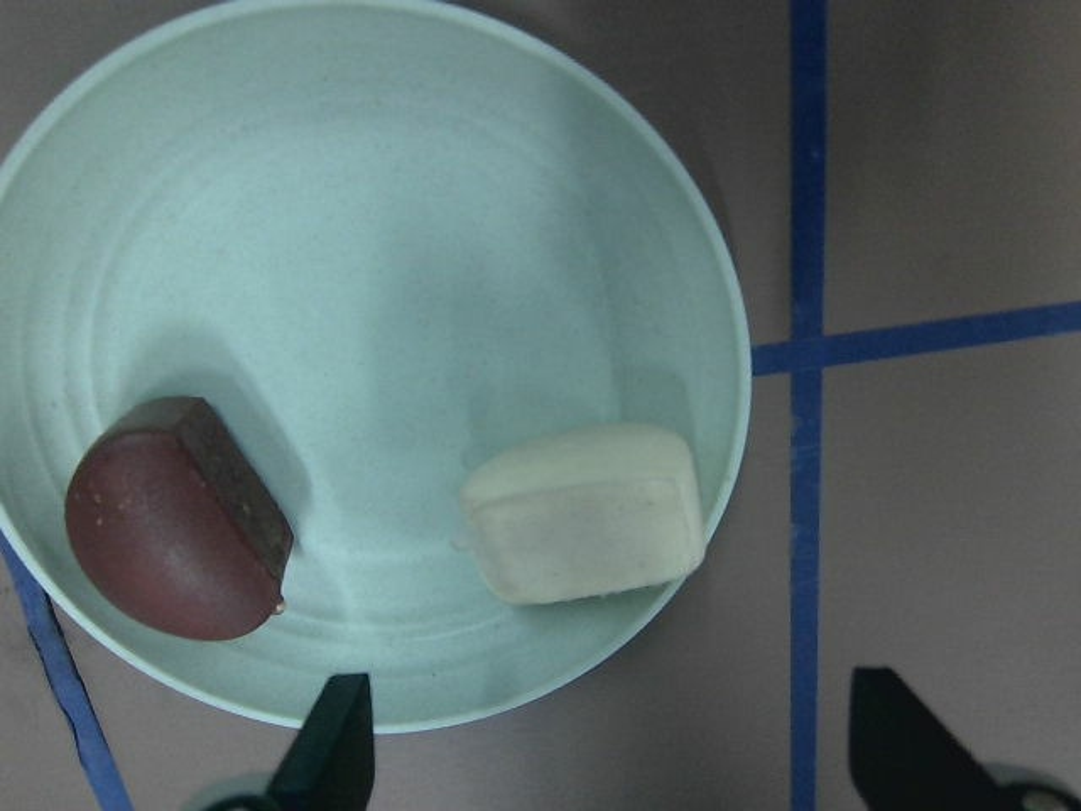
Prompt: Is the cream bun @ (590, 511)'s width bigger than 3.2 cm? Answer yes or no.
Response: yes

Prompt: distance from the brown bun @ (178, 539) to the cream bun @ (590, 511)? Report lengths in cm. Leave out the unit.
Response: 10.2

